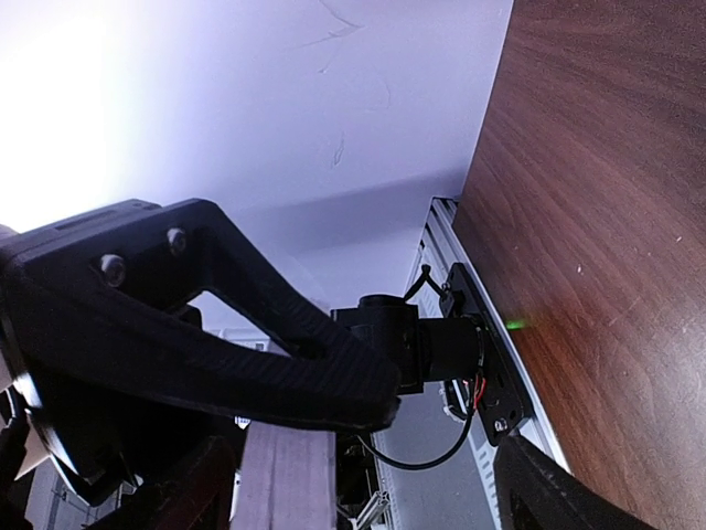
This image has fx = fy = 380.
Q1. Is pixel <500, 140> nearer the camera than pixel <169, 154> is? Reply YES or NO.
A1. YES

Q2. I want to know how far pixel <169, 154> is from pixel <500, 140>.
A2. About 388 millimeters apart.

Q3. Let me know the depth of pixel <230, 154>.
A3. 432 millimeters or so.

